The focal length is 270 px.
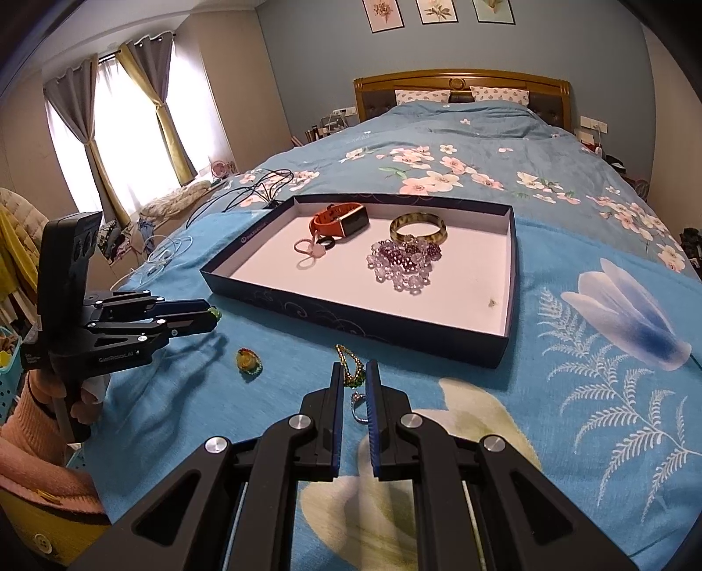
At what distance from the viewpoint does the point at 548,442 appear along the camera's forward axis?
0.353ft

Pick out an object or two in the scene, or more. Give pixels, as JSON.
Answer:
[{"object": "silver ring", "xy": [359, 407]}]

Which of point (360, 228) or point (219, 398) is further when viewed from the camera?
point (360, 228)

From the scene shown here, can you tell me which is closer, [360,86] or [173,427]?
[173,427]

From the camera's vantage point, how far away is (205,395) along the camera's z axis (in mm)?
182

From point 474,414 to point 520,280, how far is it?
13.1 cm

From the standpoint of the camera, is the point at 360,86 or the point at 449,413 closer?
the point at 449,413

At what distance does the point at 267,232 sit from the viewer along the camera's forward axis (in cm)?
34.4

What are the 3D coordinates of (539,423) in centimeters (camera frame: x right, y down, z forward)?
(10.9, 6.9, 11.8)

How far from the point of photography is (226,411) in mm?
169

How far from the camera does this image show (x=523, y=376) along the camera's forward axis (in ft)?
0.469

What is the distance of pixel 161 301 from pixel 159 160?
2.601 meters

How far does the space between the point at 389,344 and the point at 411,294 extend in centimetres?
5.4

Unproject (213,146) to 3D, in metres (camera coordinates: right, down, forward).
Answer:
(-1.382, -1.557, 2.077)

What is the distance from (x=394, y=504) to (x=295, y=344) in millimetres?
136

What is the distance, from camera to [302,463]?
0.062 metres

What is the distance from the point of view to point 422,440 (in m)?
0.065

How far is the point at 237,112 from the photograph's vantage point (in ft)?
6.260
